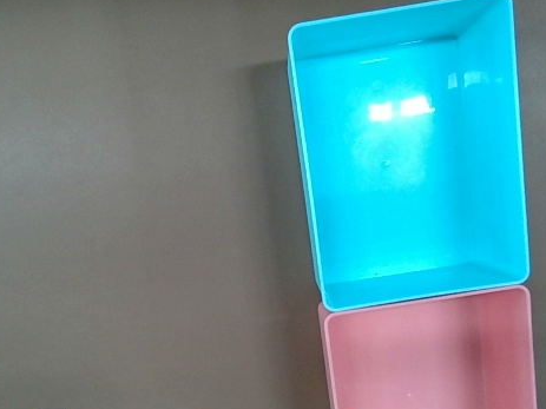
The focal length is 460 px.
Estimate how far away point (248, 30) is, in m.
0.58
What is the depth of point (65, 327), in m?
0.64
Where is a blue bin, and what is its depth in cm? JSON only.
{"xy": [405, 98], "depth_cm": 59.3}
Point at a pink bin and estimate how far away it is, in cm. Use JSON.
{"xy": [434, 374], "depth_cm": 64.2}
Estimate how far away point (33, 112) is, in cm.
59.8
